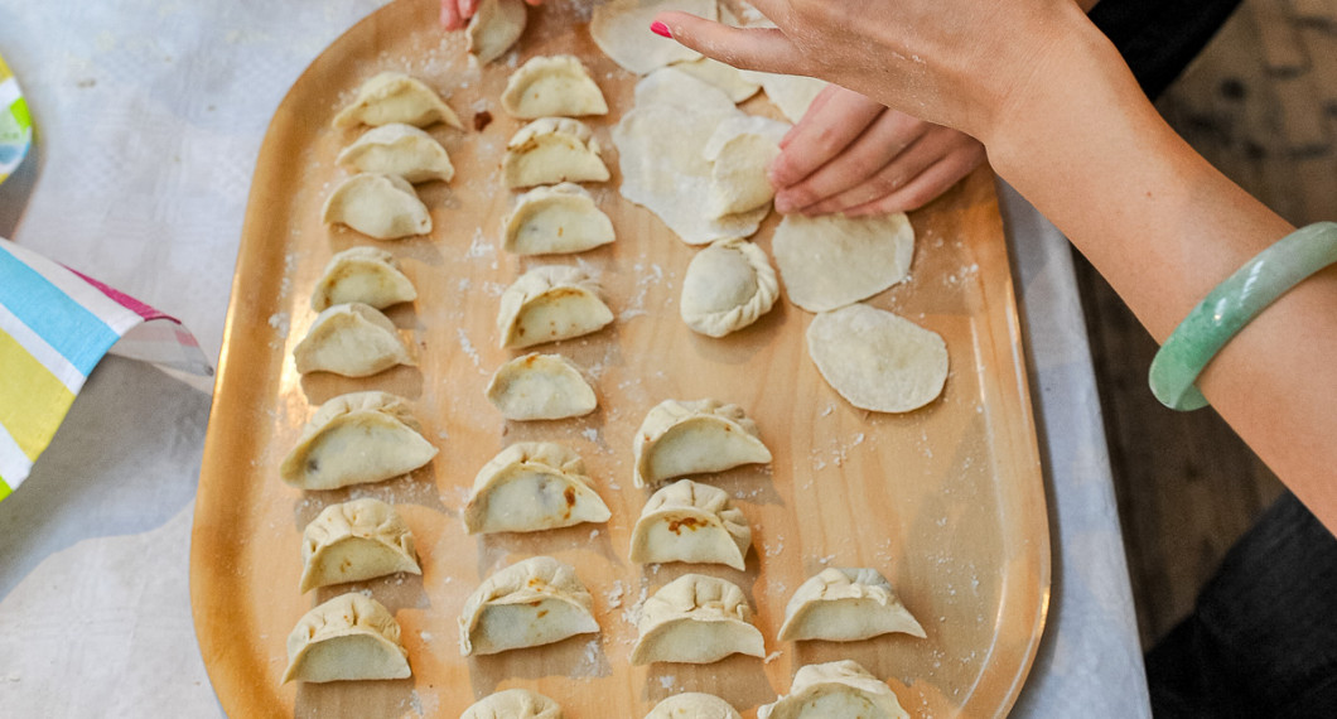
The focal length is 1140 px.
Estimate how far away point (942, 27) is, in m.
0.46
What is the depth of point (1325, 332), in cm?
39.8
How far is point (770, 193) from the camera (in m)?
0.68
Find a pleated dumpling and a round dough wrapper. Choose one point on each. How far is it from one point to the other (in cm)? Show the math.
Pleated dumpling: at (357, 443), depth ~ 61.0 cm
Round dough wrapper: at (877, 358), depth ~ 62.6 cm
Difference across the image ~ 28.5 cm
Depth difference = 62.6 - 61.0 = 1.6 cm
Total distance = sqrt(difference across the image**2 + depth difference**2) = sqrt(28.5**2 + 1.6**2) = 28.5 cm
